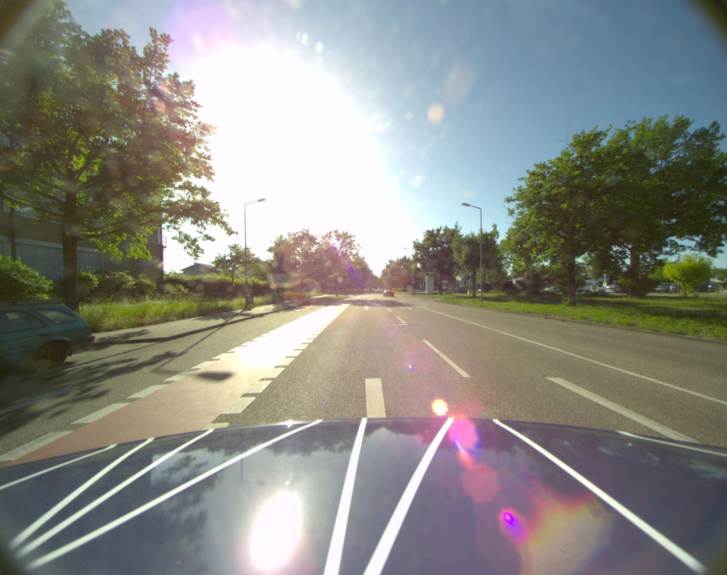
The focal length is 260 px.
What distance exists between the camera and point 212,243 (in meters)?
13.9

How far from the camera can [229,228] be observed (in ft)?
49.8

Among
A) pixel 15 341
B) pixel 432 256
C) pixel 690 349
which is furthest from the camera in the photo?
pixel 432 256

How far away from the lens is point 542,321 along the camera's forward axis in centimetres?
1299

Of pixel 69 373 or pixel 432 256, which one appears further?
pixel 432 256

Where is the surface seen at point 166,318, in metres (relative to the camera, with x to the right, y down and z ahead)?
(-9.65, 1.38, 12.39)

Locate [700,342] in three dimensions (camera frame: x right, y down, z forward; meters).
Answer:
(9.93, 1.55, 7.56)

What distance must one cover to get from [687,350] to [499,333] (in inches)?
181

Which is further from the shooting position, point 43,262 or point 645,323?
point 43,262

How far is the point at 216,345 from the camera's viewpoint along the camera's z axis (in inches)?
322

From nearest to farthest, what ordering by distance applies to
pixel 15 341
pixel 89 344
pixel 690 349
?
1. pixel 15 341
2. pixel 89 344
3. pixel 690 349

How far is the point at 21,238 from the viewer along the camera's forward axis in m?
15.0

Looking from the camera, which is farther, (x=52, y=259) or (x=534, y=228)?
(x=52, y=259)

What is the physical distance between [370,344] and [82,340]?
7.07m

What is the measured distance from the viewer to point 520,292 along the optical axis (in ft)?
114

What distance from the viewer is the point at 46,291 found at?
432 inches

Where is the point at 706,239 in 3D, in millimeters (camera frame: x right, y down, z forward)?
(19333, -2896, 14461)

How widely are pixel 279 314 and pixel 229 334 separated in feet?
24.3

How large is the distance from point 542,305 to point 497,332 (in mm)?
11770

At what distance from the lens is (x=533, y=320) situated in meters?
13.1

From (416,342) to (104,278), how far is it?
21356 mm

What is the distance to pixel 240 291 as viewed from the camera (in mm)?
28081

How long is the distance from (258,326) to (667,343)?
49.0ft
